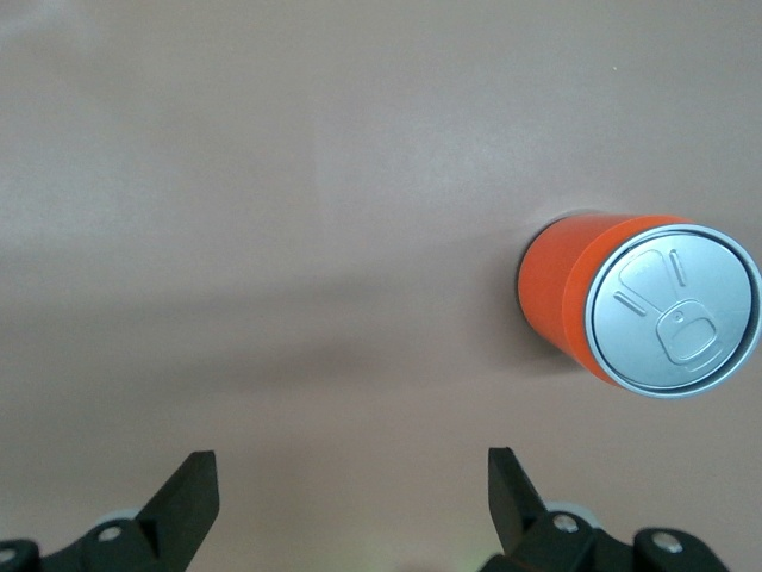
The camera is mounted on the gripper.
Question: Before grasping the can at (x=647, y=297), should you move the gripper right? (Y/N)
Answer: Y

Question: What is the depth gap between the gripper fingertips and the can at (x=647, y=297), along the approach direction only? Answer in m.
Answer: 0.263

